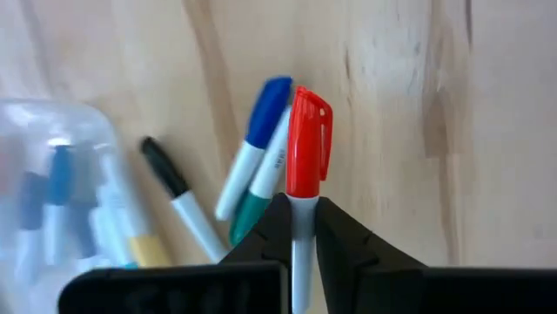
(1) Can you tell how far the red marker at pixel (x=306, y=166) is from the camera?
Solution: 0.089 m.
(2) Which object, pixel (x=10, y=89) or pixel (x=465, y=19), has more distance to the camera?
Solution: Pixel (x=10, y=89).
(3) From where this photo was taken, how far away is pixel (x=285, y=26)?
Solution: 0.130 m.
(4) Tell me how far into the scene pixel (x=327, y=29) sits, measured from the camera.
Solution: 0.127 m.
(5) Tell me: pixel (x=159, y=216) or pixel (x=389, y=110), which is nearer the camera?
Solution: Pixel (x=389, y=110).
